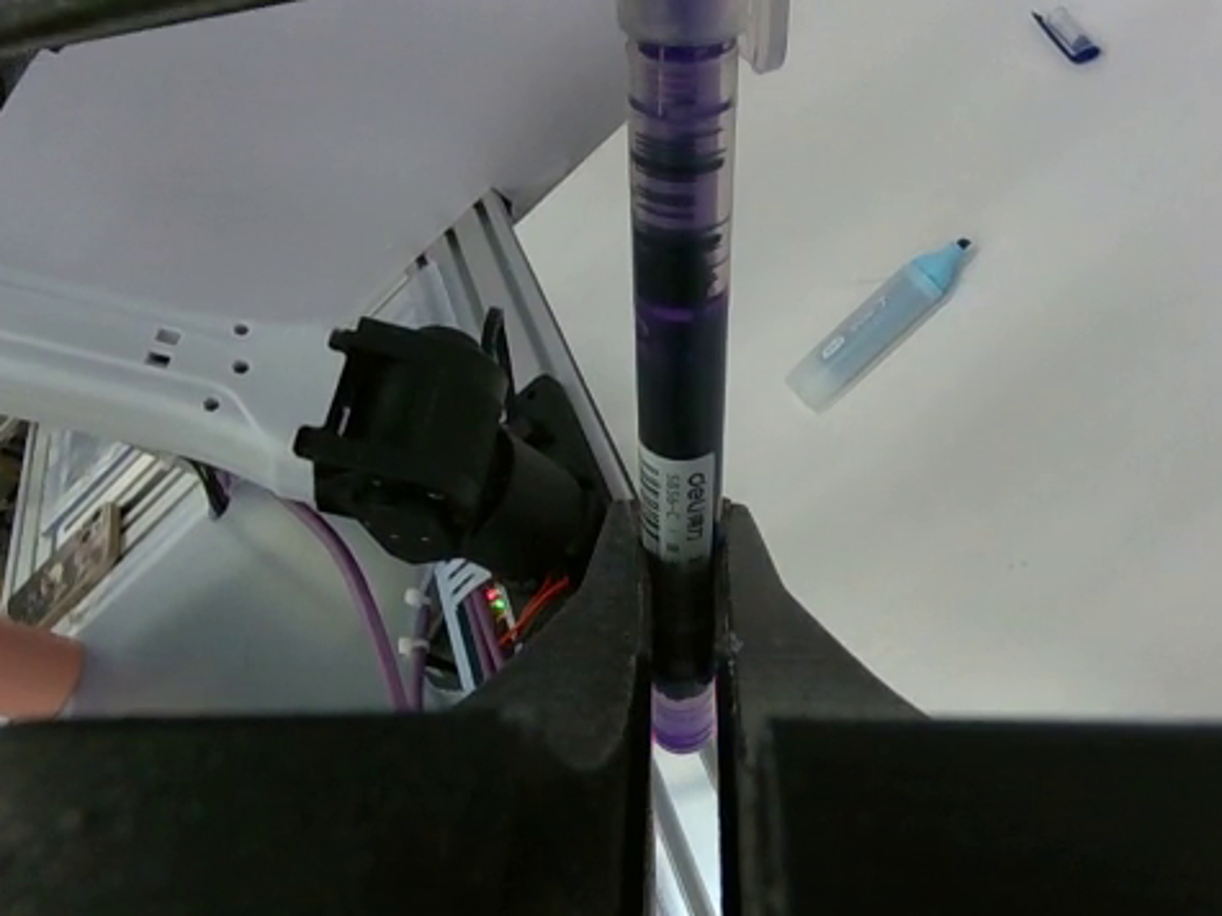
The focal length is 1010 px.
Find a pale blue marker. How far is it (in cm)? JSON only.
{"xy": [927, 279], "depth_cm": 44.6}
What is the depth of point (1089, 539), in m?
0.362
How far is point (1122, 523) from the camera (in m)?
0.357
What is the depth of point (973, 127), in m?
0.488
